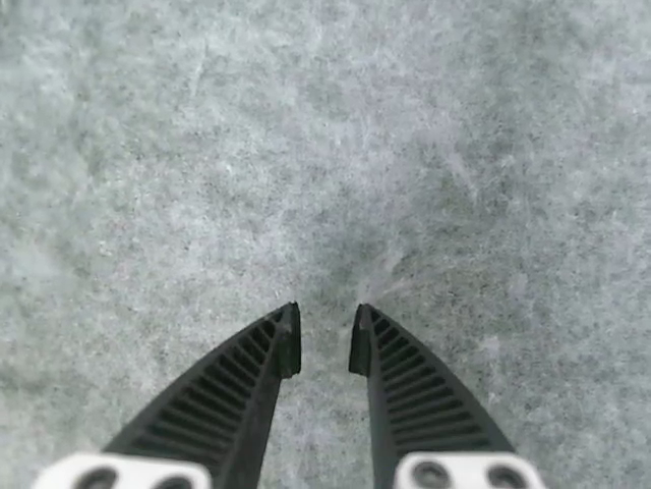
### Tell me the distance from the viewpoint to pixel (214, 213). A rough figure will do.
Pixel (214, 213) sits about 6in away.

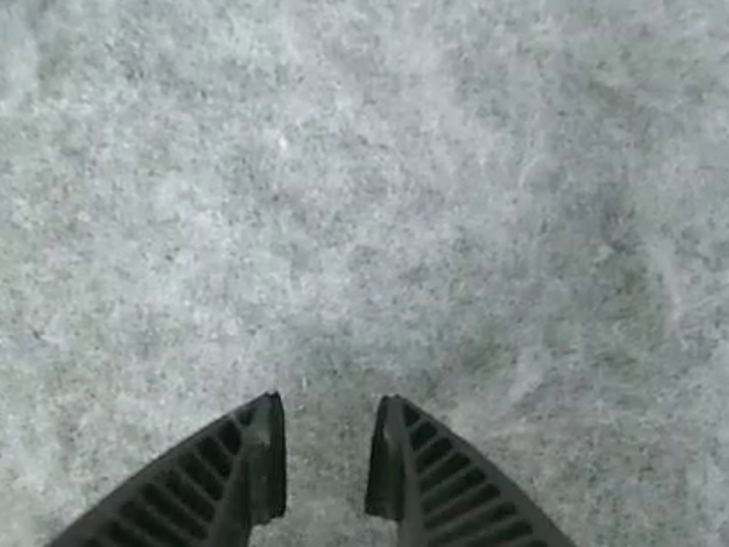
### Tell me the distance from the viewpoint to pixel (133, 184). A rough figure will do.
Pixel (133, 184) sits about 6in away.

